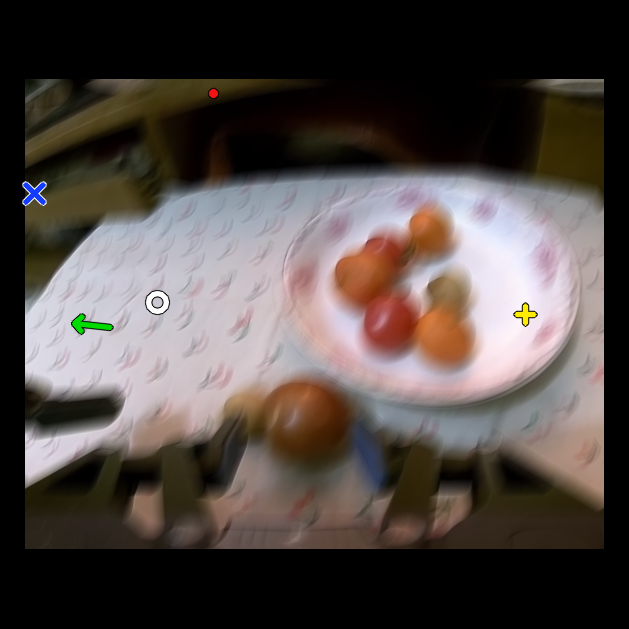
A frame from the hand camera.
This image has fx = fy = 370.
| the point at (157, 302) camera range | 28 centimetres. |
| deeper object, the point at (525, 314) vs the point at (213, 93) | The point at (213, 93). |
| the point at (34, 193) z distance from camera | 43 centimetres. |
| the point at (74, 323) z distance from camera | 28 centimetres. |
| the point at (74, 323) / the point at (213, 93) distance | 25 centimetres. |
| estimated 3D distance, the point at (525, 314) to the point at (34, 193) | 63 centimetres. |
